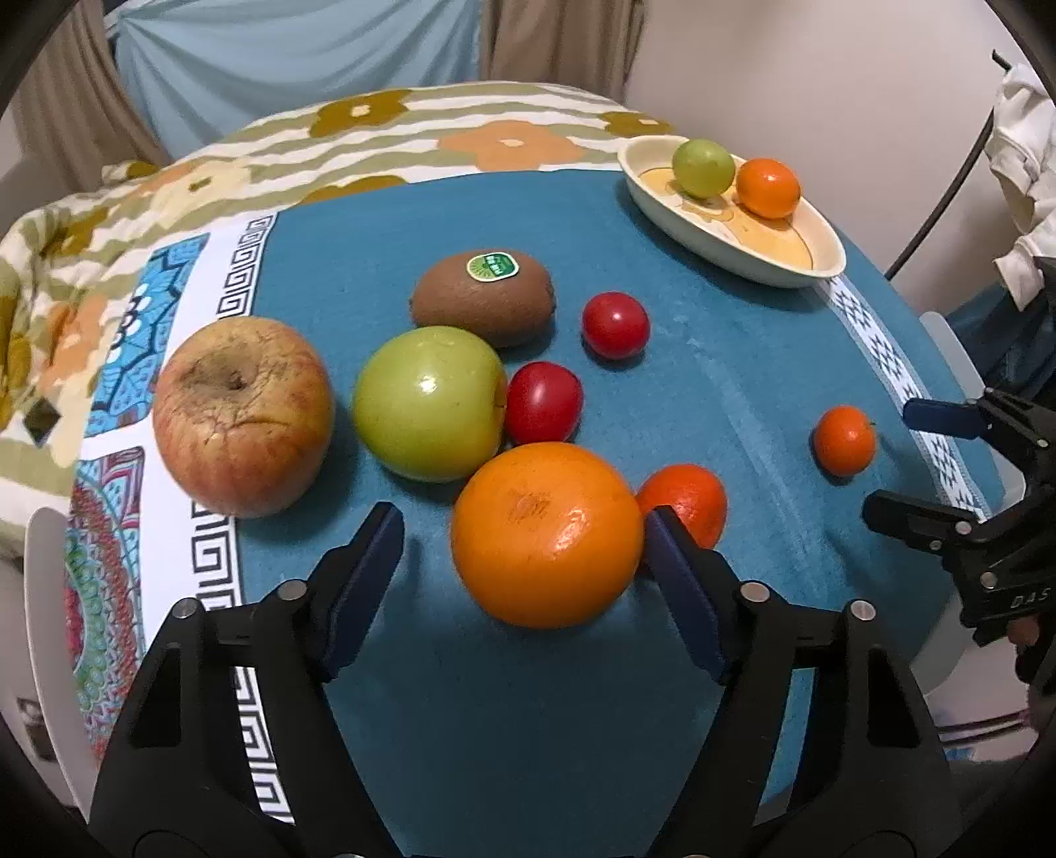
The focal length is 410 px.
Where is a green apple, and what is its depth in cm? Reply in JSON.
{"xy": [430, 391], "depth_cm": 11.8}
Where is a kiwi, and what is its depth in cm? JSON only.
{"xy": [496, 305], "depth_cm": 16.0}
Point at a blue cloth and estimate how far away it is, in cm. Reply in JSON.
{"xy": [493, 740], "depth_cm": 10.1}
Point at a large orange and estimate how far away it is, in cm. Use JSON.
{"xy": [548, 528], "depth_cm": 10.1}
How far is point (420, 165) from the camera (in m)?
0.62
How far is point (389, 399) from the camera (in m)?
0.12
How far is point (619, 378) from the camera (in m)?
0.18
